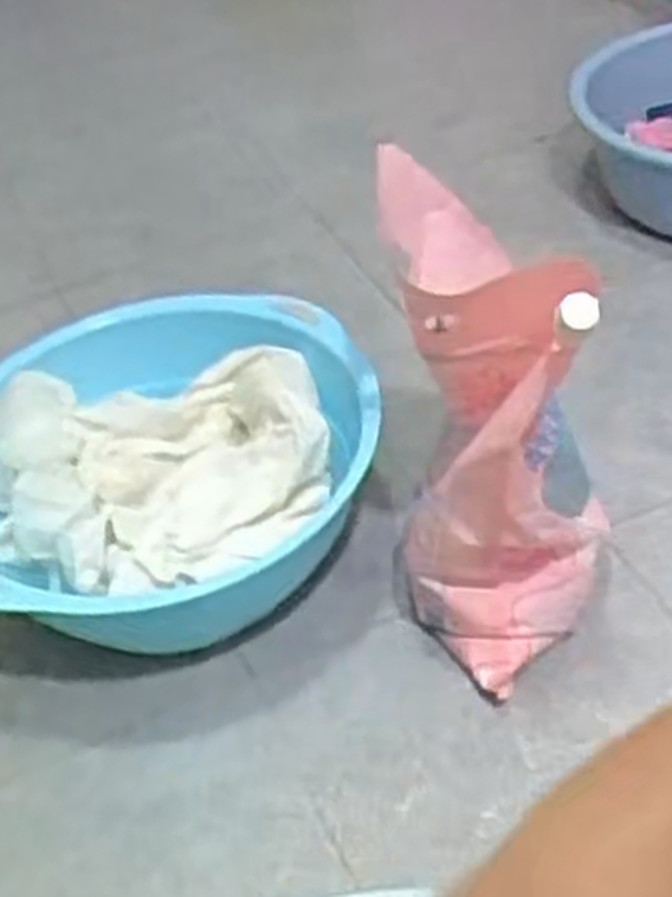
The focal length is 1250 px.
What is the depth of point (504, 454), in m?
0.809
